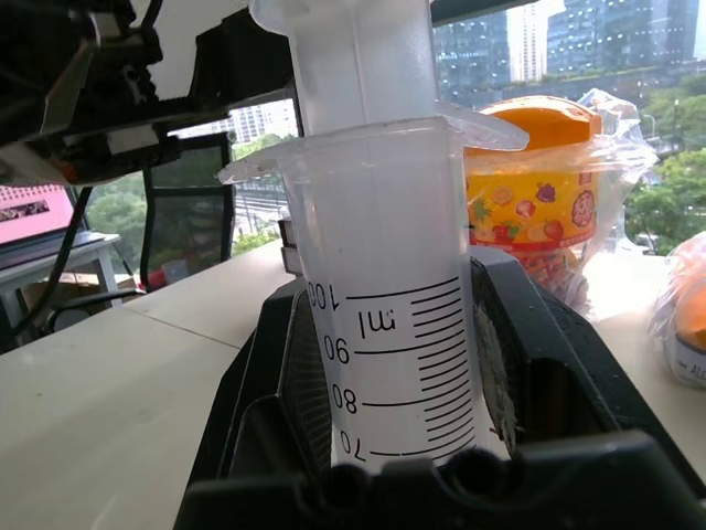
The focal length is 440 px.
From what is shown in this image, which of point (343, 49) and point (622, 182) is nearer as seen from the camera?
point (343, 49)

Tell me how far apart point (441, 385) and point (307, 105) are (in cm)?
5.9

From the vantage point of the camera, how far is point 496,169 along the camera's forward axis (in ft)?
1.10

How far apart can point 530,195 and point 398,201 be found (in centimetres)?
28.8

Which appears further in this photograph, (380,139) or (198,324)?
(198,324)

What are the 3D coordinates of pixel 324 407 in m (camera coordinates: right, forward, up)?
(-0.004, 0.087, -0.029)

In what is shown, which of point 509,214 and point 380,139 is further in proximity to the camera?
point 509,214

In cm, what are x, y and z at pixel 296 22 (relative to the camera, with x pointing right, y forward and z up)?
(-0.9, 7.7, 4.3)

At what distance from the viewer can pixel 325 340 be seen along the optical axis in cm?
8.5

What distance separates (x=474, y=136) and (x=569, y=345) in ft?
0.16

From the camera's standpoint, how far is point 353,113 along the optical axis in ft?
0.25

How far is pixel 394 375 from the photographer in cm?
8.1

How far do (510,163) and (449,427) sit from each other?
285 mm

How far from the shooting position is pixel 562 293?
360 millimetres

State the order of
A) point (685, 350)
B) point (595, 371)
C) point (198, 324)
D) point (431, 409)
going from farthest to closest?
point (198, 324) > point (685, 350) > point (431, 409) > point (595, 371)

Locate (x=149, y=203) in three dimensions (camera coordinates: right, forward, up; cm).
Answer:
(-49.1, 107.9, 15.0)

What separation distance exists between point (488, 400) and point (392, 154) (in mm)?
51

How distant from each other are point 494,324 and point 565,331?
12 mm

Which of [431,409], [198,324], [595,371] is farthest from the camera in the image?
[198,324]

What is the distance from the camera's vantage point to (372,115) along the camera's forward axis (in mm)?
77

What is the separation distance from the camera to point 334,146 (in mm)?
74

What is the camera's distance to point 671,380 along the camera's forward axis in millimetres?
302

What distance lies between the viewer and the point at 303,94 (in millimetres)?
82
